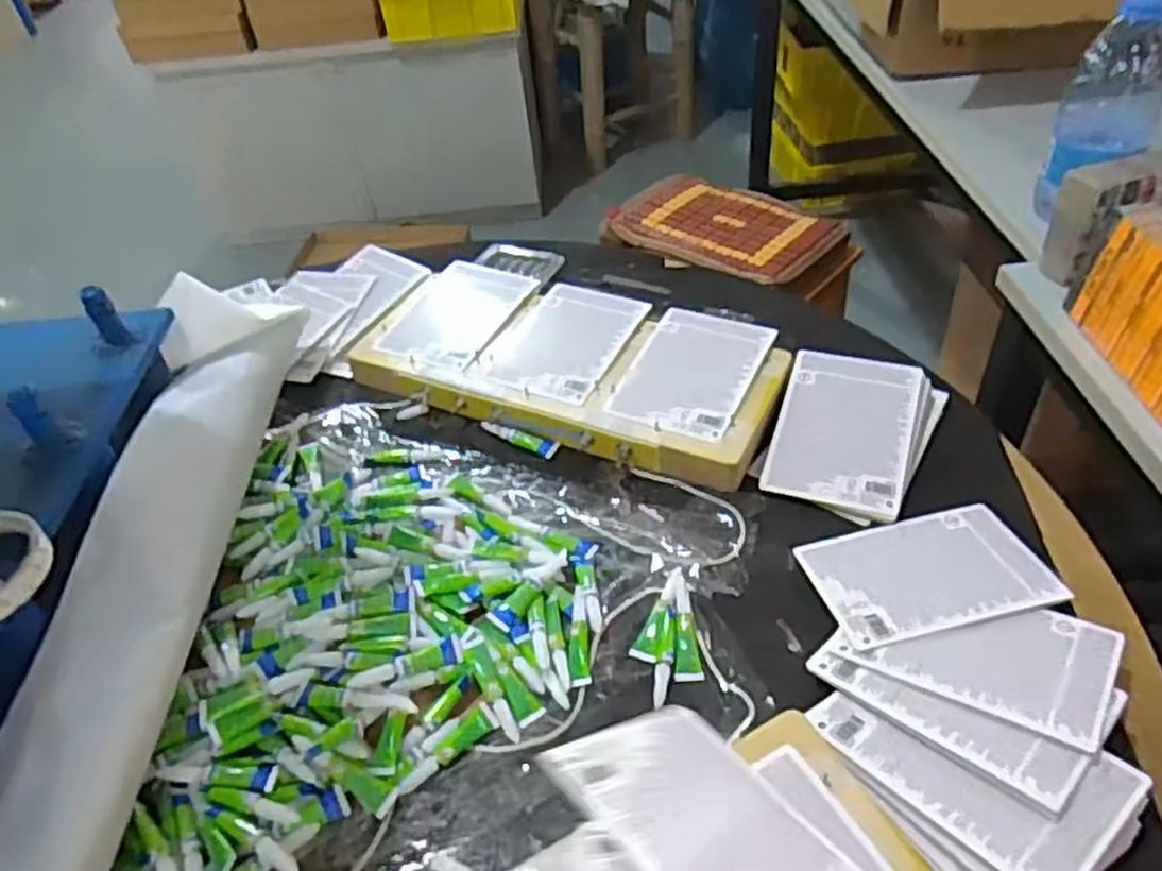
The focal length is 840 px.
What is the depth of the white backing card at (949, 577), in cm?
65.3
